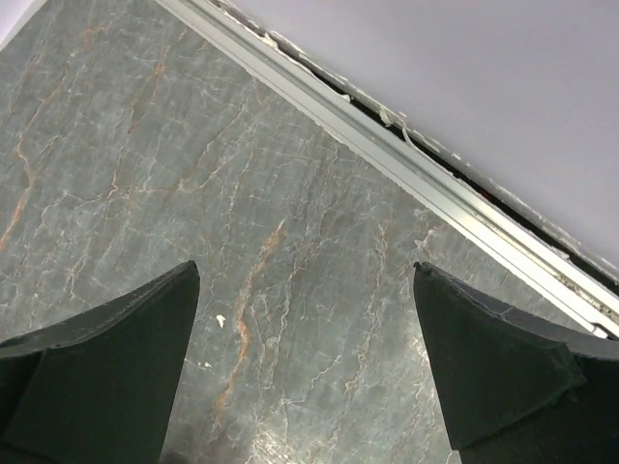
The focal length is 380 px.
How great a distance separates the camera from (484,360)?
0.302 feet

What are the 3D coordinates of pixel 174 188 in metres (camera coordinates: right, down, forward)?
(-0.123, -0.040, 0.343)

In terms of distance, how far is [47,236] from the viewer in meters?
0.355

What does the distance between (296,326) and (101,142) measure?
25.8 cm

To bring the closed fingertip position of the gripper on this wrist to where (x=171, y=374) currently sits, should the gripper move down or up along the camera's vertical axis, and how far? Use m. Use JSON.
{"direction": "down", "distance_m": 0.029}

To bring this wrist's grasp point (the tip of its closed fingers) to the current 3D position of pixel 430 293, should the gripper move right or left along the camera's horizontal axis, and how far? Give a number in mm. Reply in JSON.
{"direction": "right", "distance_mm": 44}

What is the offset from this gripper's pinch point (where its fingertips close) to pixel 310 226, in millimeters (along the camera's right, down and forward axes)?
(3, -22, 168)

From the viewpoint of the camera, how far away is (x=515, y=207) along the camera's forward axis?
343 millimetres

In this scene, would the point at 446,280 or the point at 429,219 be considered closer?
the point at 446,280

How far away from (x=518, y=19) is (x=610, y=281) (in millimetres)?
231

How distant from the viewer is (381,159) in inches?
14.51

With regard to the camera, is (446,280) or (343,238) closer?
(446,280)

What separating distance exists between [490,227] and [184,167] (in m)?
0.284

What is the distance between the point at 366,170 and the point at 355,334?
13.5 cm

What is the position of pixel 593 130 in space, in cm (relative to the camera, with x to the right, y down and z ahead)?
(19.3, -7.0, 25.4)

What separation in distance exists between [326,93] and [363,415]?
0.973 ft

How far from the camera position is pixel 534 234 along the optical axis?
33.3 centimetres

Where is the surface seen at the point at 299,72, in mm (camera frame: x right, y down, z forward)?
(-10, -164, 385)

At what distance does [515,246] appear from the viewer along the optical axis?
336 mm

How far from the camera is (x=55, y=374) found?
0.214 feet

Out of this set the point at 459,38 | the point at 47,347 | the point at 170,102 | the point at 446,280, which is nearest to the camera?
the point at 47,347

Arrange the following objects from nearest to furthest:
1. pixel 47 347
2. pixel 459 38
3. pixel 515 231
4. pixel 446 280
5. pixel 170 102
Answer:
pixel 47 347 → pixel 446 280 → pixel 459 38 → pixel 515 231 → pixel 170 102

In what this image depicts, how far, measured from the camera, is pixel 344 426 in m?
0.289

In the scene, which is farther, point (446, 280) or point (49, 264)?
point (49, 264)

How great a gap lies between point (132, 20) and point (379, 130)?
0.275m

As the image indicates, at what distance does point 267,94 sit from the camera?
1.128ft

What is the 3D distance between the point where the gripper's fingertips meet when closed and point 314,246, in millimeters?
165
